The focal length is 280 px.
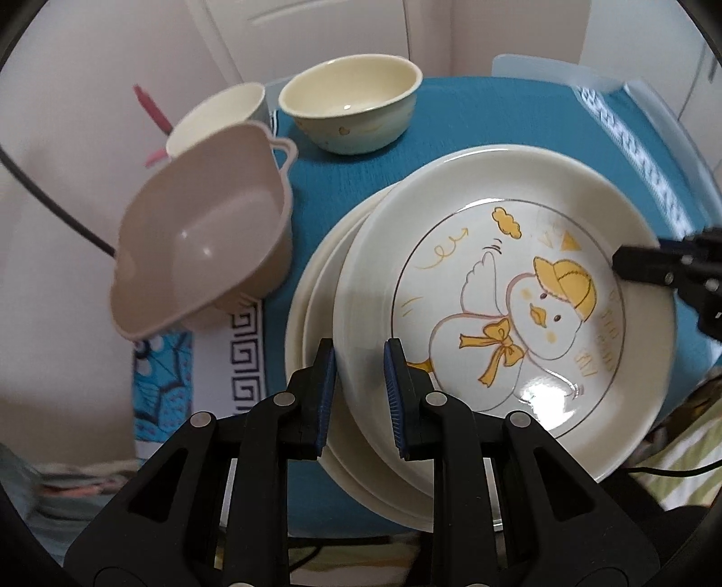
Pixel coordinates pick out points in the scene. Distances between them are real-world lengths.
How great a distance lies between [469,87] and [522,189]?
0.596 ft

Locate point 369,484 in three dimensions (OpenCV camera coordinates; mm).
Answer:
(4, 81, 94)

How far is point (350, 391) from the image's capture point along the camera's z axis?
0.108m

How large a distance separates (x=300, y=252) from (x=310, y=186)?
0.061 metres

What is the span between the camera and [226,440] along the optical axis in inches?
2.45

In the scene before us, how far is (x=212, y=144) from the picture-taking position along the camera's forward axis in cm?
19.9

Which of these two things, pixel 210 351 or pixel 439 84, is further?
pixel 439 84

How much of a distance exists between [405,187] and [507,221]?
69mm

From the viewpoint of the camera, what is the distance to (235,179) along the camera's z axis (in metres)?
0.225

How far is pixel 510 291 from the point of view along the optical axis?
13.8 centimetres

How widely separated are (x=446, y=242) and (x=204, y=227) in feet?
0.694

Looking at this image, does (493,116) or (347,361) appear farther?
(493,116)

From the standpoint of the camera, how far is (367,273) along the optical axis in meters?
0.136

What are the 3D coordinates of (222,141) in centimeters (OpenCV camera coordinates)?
(-12.4, -13.1, 20.0)

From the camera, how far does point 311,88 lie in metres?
0.241

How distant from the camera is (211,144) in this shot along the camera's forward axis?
0.649 feet

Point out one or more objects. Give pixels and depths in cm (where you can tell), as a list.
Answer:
- white bowl [216, 113]
- pinkish-beige handled bowl [203, 244]: 22.0 cm
- duck drawing [518, 297]: 13.6 cm
- patterned cloth [189, 384]
- cream bowl [352, 104]: 25.5 cm
